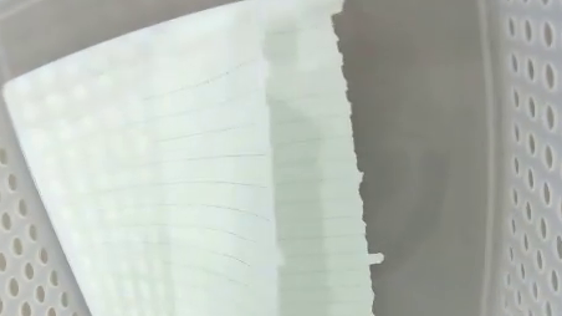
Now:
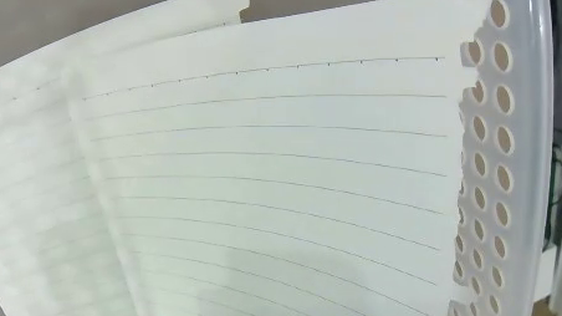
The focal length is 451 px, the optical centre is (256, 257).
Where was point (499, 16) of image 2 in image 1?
out of view
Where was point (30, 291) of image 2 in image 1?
[103, 264]
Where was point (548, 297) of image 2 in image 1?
out of view
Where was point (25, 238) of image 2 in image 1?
[104, 212]
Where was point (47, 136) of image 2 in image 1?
[134, 117]
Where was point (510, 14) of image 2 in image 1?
out of view
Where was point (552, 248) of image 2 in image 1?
out of view
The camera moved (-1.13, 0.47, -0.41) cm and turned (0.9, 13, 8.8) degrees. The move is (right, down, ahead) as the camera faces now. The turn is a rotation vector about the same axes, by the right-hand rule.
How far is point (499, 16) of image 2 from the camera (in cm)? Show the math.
Match in image 1: out of view, so can't triangulate
Estimated depth ≈ 9.4 cm
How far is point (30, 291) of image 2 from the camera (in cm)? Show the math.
Match in image 1: (103, 264)
Lens distortion: too large to triangulate
Estimated depth ≈ 18.0 cm
